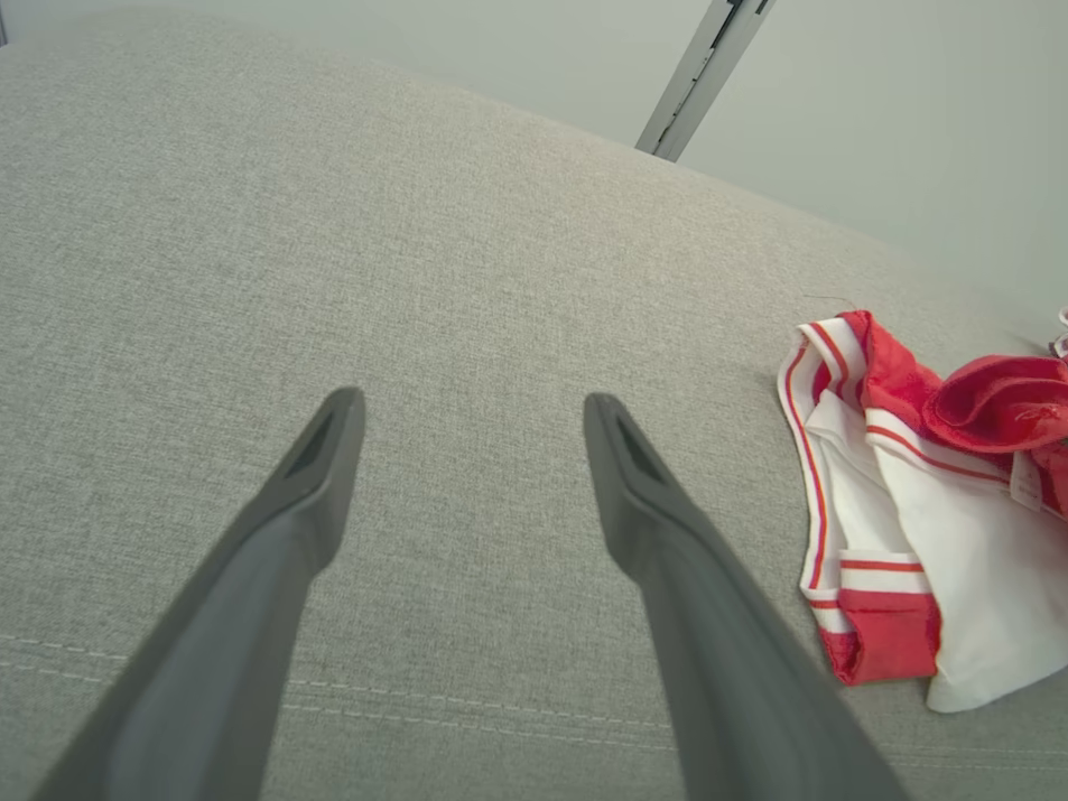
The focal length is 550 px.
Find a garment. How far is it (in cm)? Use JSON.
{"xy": [932, 595], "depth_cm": 22.7}
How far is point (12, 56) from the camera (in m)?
0.325
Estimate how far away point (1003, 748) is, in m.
0.233
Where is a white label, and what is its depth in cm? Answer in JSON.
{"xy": [1027, 494], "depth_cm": 26.5}
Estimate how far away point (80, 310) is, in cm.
21.0
